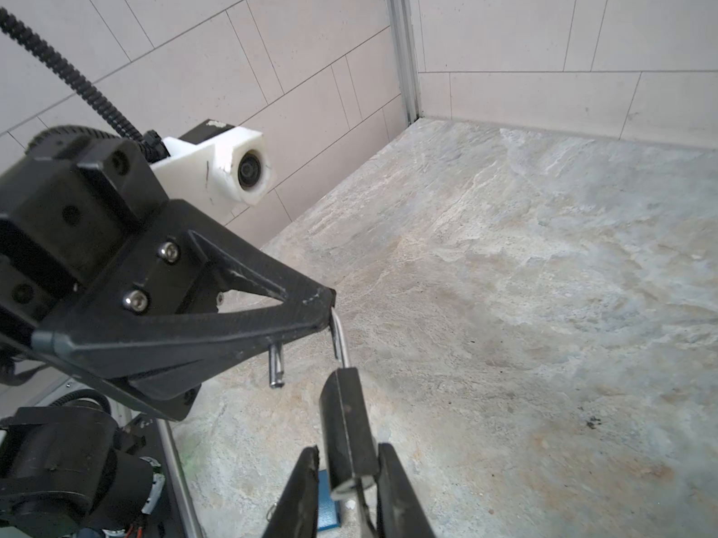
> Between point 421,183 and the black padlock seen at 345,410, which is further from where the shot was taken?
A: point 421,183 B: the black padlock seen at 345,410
A
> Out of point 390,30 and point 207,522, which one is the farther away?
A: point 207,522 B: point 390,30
B
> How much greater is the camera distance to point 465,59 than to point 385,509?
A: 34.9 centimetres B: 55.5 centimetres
B
